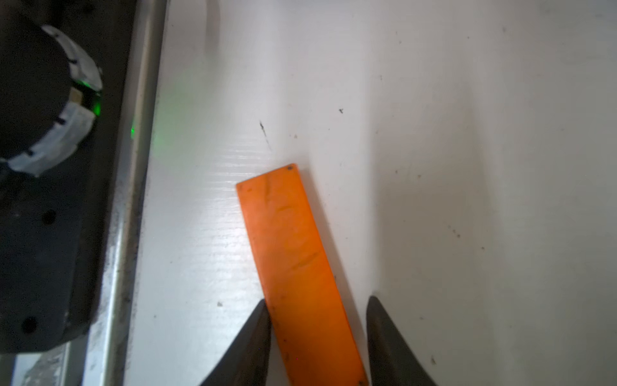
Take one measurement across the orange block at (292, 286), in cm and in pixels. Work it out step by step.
Actual span ≈ 2.7 cm
Opposite edges: (264, 295), (332, 274)
Apparent span = sqrt((332 - 264)^2 + (295 - 274)^2) = 71 px
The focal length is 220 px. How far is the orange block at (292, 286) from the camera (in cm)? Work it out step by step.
Distance from the camera = focal length * actual span / apparent span = 220 * 2.7 / 71 = 8.4 cm
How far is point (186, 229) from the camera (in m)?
0.10
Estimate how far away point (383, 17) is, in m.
0.12
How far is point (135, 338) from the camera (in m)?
0.09
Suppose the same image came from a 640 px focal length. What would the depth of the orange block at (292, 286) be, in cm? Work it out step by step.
Distance from the camera = focal length * actual span / apparent span = 640 * 2.7 / 71 = 24.3 cm
